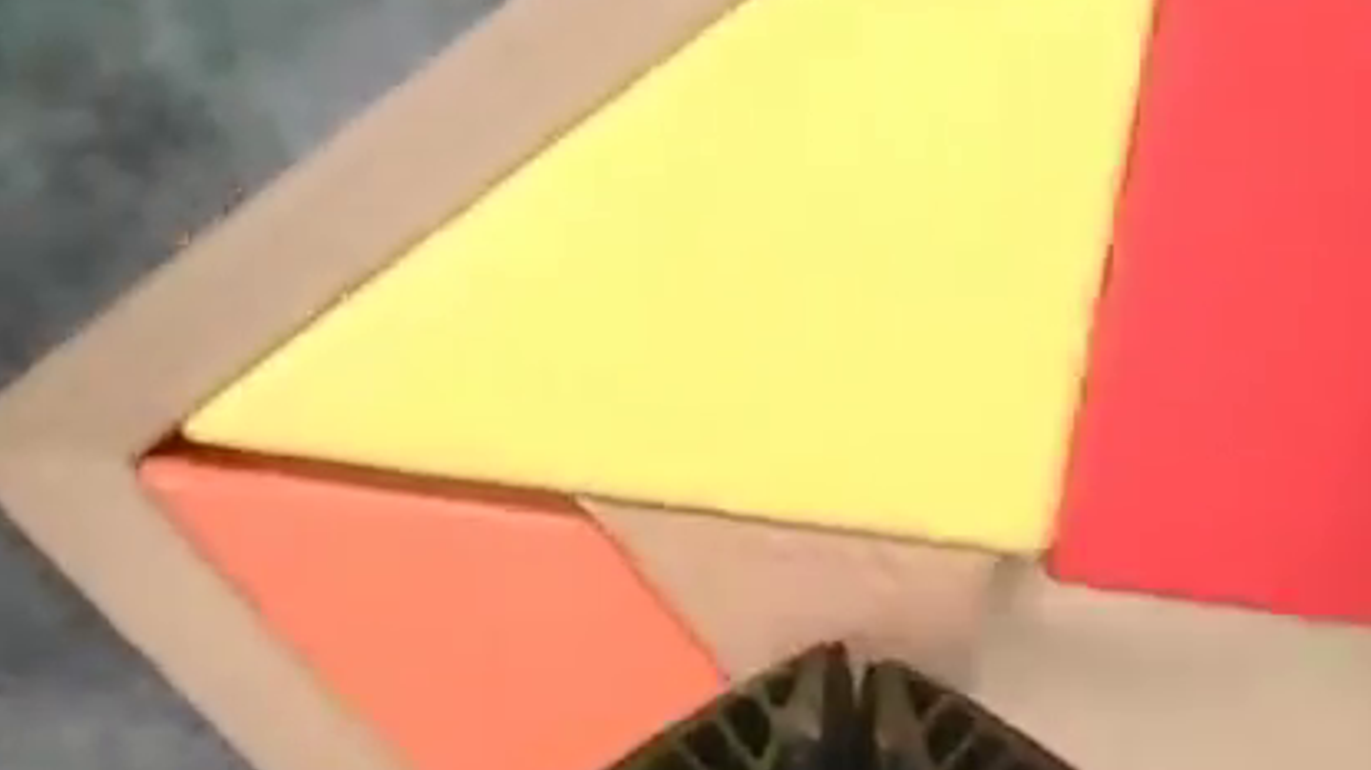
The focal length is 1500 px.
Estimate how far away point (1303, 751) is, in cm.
14.9
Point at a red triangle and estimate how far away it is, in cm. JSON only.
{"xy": [1366, 408], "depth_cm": 13.6}
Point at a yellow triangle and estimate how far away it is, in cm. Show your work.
Position in the image: (791, 289)
Opposite edges: (692, 43), (1049, 523)
Apparent span = sqrt((1049 - 692)^2 + (523 - 43)^2) = 598 px
True span ≈ 5.2 cm
Distance = focal length * true span / apparent span = 1500 * 5.2 / 598 = 13.0 cm
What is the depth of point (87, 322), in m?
0.128
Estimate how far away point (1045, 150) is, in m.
0.128
